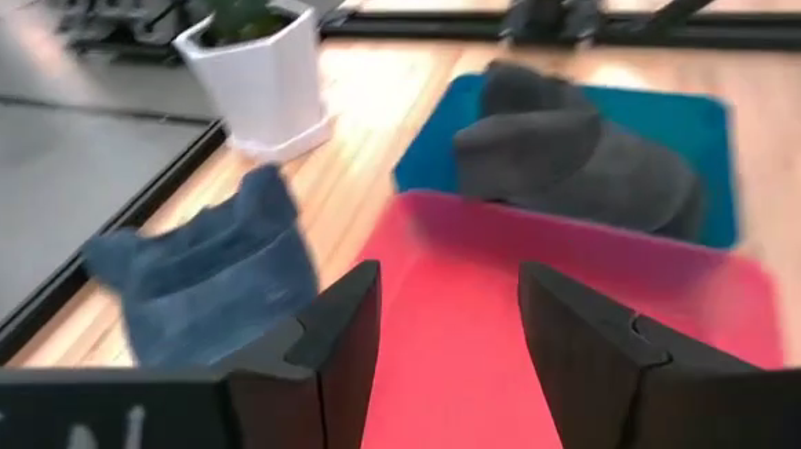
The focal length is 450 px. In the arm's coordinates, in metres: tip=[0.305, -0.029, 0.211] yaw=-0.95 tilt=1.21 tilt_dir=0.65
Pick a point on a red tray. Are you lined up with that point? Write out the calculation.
Red tray: at (458, 400)
Where the gripper would land if lowered vertically: below the image
Gap right in the image ≈ 0.002 m
Gap up in the image ≈ 0.073 m
Image right, in the arm's axes = (cos(yaw), sin(yaw)) = (cos(-0.95), sin(-0.95)) = (0.582, -0.813)
Image up, in the arm's axes = (-sin(yaw), cos(yaw)) = (0.813, 0.582)
Move = gap right × image right + gap up × image up = 0.002 × (0.582, -0.813) + 0.073 × (0.813, 0.582) = (0.061, 0.041) m
New position = tip + move = (0.305, -0.029) + (0.061, 0.041) = (0.366, 0.012) m
Distance to move = √(0.061² + 0.041²) = 0.073 m
Lined up (within 0.02 m)? 0.073 ≥ 0.02, so no
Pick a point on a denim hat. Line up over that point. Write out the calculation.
Denim hat: at (210, 278)
Where the gripper would land if lowered vertically: below the image
Gap right in the image ≈ -0.191 m
Gap up in the image ≈ 0.163 m
Image right, in the arm's axes = (cos(yaw), sin(yaw)) = (cos(-0.95), sin(-0.95)) = (0.582, -0.813)
Image up, in the arm's axes = (-sin(yaw), cos(yaw)) = (0.813, 0.582)
Move = gap right × image right + gap up × image up = -0.191 × (0.582, -0.813) + 0.163 × (0.813, 0.582) = (0.021, 0.250) m
New position = tip + move = (0.305, -0.029) + (0.021, 0.250) = (0.326, 0.221) m
Distance to move = √(0.021² + 0.250²) = 0.251 m
Lined up already (within 0.02 m)? 0.251 ≥ 0.02, so no
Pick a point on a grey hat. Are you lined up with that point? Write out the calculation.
Grey hat: at (550, 160)
Where the gripper would land if lowered vertically: below the image
Gap right in the image ≈ 0.080 m
Gap up in the image ≈ 0.196 m
Image right, in the arm's axes = (cos(yaw), sin(yaw)) = (cos(-0.95), sin(-0.95)) = (0.582, -0.813)
Image up, in the arm's axes = (-sin(yaw), cos(yaw)) = (0.813, 0.582)
Move = gap right × image right + gap up × image up = 0.080 × (0.582, -0.813) + 0.196 × (0.813, 0.582) = (0.206, 0.049) m
New position = tip + move = (0.305, -0.029) + (0.206, 0.049) = (0.511, 0.020) m
Distance to move = √(0.206² + 0.049²) = 0.212 m
Lined up (within 0.02 m)? 0.212 ≥ 0.02, so no
